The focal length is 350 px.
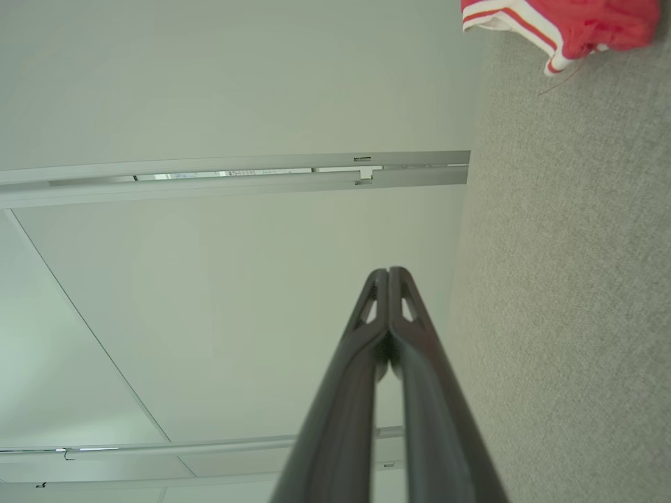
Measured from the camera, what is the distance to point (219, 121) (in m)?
0.583

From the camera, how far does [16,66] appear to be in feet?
1.775

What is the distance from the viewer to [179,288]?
2.499 feet

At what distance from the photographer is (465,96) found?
548mm

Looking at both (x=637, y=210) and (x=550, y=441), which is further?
(x=550, y=441)

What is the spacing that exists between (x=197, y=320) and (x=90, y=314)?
0.230 meters

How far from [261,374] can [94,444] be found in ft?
2.092

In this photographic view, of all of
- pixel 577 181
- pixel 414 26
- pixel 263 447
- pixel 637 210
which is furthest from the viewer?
pixel 263 447

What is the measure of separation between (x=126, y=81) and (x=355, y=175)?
0.383m

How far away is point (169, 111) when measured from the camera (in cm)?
57.6

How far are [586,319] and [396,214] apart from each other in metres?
0.497

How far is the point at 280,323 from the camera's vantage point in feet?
2.661

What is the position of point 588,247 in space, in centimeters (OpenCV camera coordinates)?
(13.7, -0.2, 17.0)

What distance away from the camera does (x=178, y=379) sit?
0.921m

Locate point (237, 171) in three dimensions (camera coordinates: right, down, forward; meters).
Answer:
(-0.170, -0.140, 0.625)

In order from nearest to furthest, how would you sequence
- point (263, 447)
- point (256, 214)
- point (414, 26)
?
point (414, 26) → point (256, 214) → point (263, 447)

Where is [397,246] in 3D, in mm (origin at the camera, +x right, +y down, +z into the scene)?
(127, -9, 697)

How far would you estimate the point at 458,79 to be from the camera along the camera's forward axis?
53.6cm

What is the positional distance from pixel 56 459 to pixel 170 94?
1250 mm

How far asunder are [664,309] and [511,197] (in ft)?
0.492

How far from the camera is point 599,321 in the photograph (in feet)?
0.539

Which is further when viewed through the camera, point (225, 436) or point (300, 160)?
point (225, 436)

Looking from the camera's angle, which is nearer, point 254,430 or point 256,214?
point 256,214
